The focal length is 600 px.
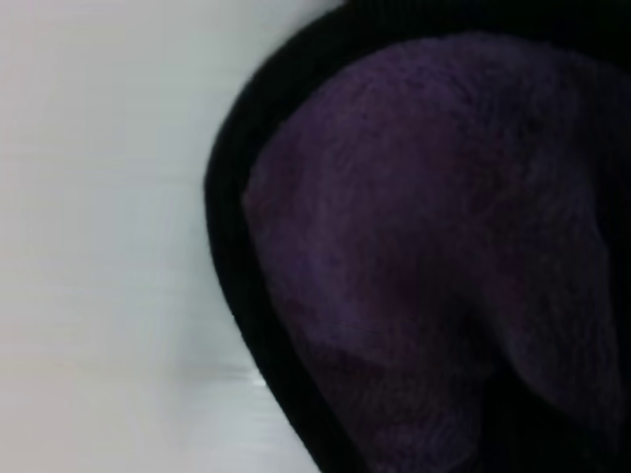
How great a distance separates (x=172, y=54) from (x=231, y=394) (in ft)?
0.247

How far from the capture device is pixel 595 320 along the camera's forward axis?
4.47 inches

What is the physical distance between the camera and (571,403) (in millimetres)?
114

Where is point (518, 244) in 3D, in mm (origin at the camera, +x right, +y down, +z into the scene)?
(40, 1, 115)

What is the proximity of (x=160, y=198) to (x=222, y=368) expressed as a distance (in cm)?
4.1

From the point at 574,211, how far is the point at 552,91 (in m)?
0.023

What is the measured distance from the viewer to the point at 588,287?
4.46 inches

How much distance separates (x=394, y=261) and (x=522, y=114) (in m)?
0.037

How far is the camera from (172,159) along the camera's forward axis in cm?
12.2

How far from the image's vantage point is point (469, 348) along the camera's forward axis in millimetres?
121

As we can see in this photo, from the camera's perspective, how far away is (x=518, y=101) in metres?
0.114

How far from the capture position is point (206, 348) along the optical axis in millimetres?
135

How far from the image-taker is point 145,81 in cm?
11.8

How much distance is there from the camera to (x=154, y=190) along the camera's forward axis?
0.407 feet

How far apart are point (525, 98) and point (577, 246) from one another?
1.17 inches

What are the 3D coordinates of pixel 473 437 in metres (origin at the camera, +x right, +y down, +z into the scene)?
(0.032, 0.038, 0.118)

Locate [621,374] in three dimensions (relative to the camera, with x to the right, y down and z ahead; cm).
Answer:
(5.8, 2.5, 11.2)
